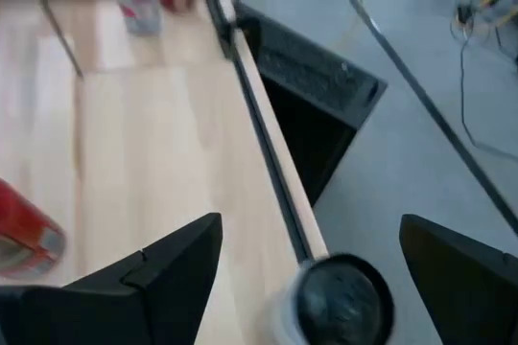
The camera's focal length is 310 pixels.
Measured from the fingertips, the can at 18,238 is 0.276 metres away.
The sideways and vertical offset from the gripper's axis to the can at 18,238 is 0.231 metres left and 0.084 metres down.
